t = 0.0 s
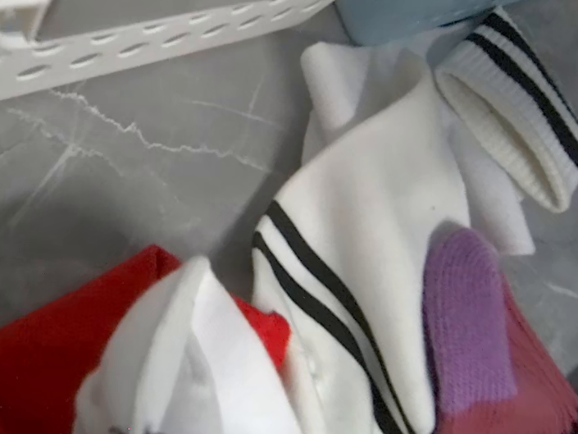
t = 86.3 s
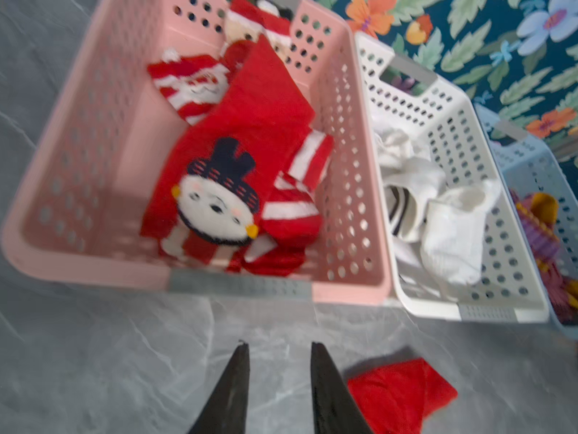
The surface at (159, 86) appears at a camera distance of two hundred twenty-nine millimetres.
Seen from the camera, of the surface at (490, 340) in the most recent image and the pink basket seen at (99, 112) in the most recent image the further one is the surface at (490, 340) in the most recent image.
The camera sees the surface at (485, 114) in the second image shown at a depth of three hundred seventy-four millimetres.
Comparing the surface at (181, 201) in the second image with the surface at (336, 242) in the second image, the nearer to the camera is the surface at (181, 201) in the second image.
